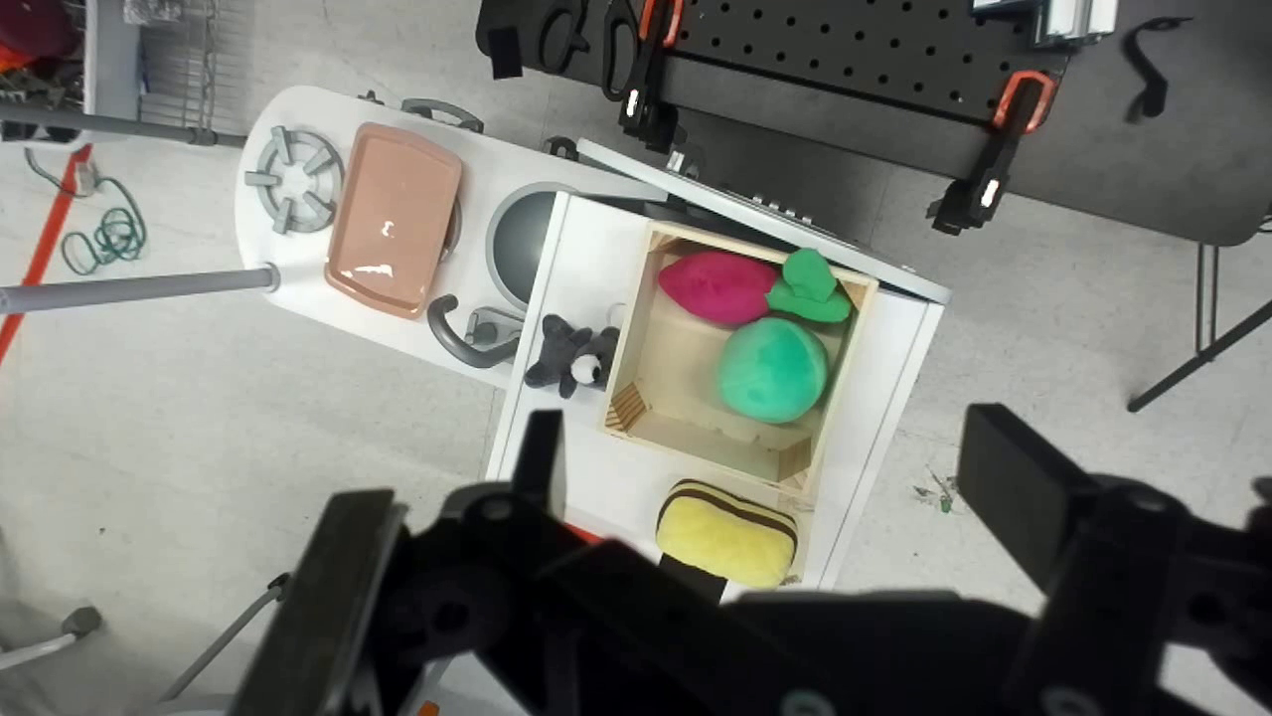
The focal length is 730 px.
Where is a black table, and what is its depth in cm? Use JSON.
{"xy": [849, 122], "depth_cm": 55.6}
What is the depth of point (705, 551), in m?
0.46
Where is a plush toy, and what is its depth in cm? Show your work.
Position in the image: (728, 541)
Edges: (659, 509), (793, 562)
Size in the image = sqrt((793 - 659)**2 + (562 - 509)**2) = 144 px
Physical size ~ 8.9 cm
Distance from the camera = focal length * physical size / size in the image = 730 * 8.9 / 144 = 45.1 cm
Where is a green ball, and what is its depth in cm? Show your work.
Position in the image: (773, 370)
Edges: (722, 353), (825, 388)
Size in the image = sqrt((825 - 722)**2 + (388 - 353)**2) = 109 px
Physical size ~ 6.2 cm
Distance from the camera = focal length * physical size / size in the image = 730 * 6.2 / 109 = 41.5 cm
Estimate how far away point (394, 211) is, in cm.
92.9
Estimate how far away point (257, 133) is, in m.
0.97
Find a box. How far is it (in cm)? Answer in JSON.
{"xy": [676, 368], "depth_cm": 49.3}
